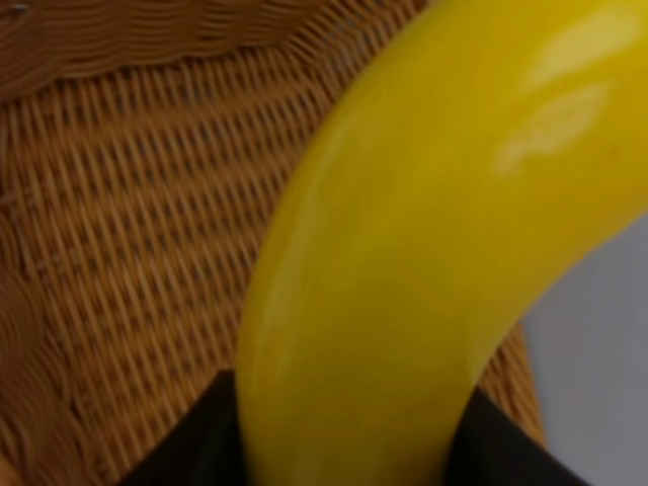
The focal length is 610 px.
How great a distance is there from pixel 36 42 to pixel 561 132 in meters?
0.159

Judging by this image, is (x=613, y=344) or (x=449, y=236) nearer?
(x=449, y=236)

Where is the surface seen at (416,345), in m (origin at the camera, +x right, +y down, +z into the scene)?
(0.012, 0.013, 0.080)

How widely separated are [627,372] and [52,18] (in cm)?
23.1

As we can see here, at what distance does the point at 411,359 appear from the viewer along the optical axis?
0.081 m

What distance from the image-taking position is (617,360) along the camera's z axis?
0.780 feet

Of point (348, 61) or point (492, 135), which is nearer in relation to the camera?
point (492, 135)

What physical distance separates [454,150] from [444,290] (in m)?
0.018

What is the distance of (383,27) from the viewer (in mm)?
221

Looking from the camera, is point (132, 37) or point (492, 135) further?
point (132, 37)

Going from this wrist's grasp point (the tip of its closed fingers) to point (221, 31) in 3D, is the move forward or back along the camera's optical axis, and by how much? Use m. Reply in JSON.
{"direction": "forward", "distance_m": 0.096}

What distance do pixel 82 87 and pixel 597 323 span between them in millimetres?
207

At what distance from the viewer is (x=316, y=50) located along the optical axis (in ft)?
0.784

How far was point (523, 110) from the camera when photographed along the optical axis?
2.80 inches

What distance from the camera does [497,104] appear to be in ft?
0.233

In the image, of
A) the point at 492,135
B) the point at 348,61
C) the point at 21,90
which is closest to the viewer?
the point at 492,135

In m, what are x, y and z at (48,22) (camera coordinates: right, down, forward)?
(-0.076, -0.062, 0.171)

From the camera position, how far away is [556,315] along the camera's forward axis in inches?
9.85

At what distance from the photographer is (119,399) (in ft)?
0.718

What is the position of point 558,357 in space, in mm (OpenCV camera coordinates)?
(98, 46, 256)

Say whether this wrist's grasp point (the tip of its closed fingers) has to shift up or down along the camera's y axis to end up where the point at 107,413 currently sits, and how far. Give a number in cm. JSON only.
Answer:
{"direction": "down", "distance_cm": 2.8}

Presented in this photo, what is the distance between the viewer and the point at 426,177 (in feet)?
0.238

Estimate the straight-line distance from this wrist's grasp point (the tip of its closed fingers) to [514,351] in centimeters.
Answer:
14.1

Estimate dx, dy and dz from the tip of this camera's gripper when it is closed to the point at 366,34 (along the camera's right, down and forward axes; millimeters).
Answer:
(11, -109, 106)

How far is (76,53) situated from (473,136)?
0.157 meters

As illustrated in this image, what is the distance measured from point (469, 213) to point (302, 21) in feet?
0.576

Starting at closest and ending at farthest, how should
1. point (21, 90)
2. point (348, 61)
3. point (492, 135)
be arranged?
point (492, 135) < point (21, 90) < point (348, 61)
